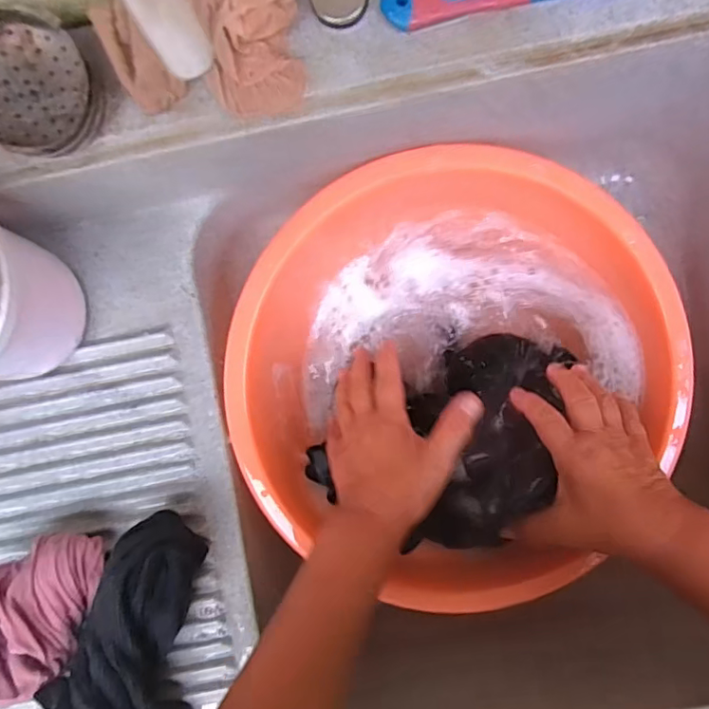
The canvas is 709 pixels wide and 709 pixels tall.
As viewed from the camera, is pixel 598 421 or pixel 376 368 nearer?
pixel 598 421

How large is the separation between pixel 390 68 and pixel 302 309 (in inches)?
8.20

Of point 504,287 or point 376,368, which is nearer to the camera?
point 376,368

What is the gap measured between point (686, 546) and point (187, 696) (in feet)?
1.283

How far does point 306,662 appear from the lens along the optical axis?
0.313 meters

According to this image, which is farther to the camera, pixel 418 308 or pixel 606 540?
pixel 418 308

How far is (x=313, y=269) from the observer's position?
0.482 meters

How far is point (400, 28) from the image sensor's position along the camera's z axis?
354 mm

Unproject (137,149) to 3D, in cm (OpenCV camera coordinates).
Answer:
(-13.6, -12.7, 38.7)

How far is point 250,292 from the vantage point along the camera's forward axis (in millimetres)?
448

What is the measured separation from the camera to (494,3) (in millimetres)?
341

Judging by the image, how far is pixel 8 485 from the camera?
17.94 inches

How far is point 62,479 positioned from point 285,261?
0.249 metres

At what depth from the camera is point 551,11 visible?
346 millimetres

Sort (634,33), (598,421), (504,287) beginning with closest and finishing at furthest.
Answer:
(634,33)
(598,421)
(504,287)

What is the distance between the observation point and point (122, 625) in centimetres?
37.2

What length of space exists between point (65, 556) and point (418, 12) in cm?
42.9

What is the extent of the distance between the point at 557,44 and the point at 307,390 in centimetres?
34.0

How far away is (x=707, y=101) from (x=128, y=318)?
474 millimetres

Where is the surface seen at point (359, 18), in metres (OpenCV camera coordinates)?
(0.006, -0.200, 0.363)

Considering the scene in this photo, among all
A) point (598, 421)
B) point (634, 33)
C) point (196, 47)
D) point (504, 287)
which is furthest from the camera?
point (504, 287)

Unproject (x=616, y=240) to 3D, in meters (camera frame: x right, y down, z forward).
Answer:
(0.208, -0.087, 0.427)

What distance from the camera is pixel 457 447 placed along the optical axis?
0.402m
